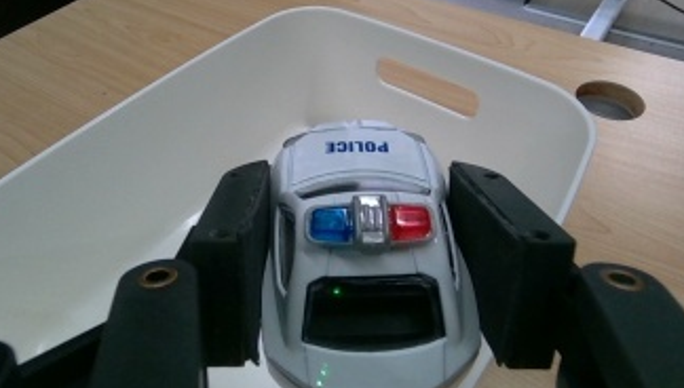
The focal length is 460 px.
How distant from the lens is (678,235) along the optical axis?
0.286 metres

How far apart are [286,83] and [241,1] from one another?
9.18 inches

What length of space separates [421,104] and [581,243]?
0.419ft

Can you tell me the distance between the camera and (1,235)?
0.203 m

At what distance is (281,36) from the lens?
0.291 metres

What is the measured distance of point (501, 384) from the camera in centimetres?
23.1

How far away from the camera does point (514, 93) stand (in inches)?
9.76

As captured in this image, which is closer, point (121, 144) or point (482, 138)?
point (121, 144)

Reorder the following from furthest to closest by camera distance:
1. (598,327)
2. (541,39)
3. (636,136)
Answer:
1. (541,39)
2. (636,136)
3. (598,327)

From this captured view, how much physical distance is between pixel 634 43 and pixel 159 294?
1.842 meters

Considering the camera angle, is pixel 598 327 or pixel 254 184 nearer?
pixel 598 327

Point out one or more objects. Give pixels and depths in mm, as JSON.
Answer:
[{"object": "bin", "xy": [83, 214], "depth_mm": 235}, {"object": "toy police car", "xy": [364, 258], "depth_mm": 85}]

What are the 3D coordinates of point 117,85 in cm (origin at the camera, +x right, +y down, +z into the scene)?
(-20.2, -9.8, 39.6)

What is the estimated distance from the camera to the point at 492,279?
0.083m

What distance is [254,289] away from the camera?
0.266 feet

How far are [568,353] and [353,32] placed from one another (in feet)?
0.823

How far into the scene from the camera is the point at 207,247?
0.072 m

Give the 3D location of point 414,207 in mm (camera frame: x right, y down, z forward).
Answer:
(14, 3, 89)
